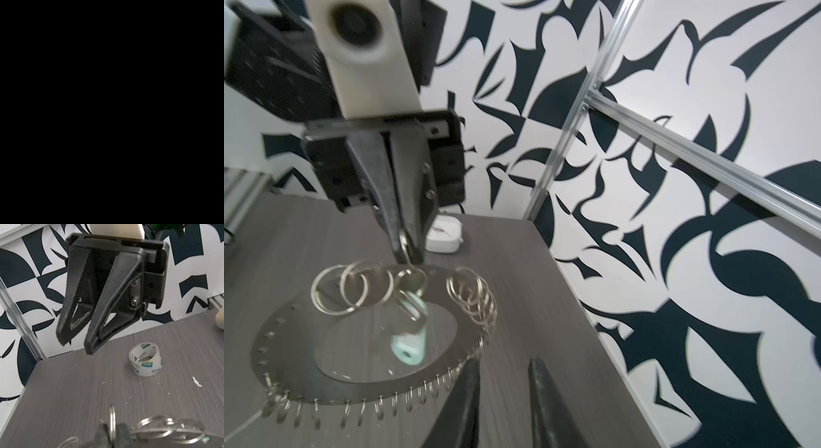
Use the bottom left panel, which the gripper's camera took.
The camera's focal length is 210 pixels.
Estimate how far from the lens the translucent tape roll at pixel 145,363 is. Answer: ~22.0 in
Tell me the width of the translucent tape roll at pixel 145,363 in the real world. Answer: ~3.3 in
